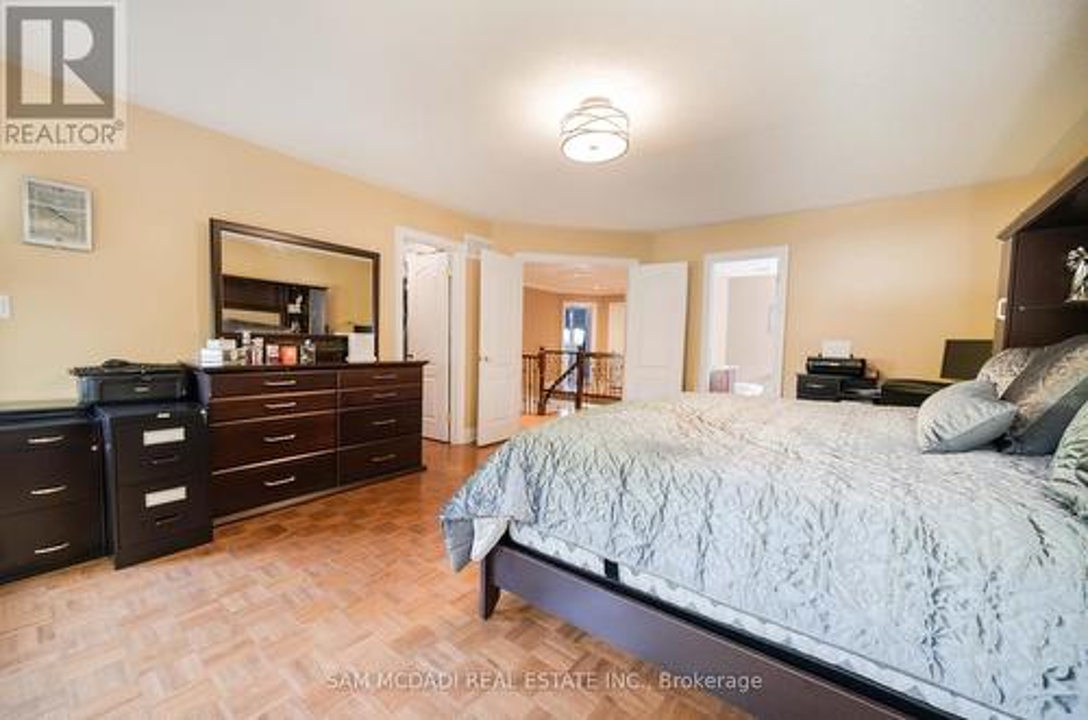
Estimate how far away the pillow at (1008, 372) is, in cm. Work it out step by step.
Endpoints: (1036, 348), (998, 394)
Actual span: about 26.1 cm
Span in the image = sqrt((1036 - 998)^2 + (394 - 348)^2) = 60 px
Focal length: about 410 px
Distance from the camera = focal length * actual span / span in the image = 410 * 26.1 / 60 = 178.3 cm
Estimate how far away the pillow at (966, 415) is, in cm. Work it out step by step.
Endpoints: (916, 414), (1016, 414)
Actual span: about 31.9 cm
Span in the image = 1016 - 916 = 100 px
Distance from the camera = focal length * actual span / span in the image = 410 * 31.9 / 100 = 130.8 cm
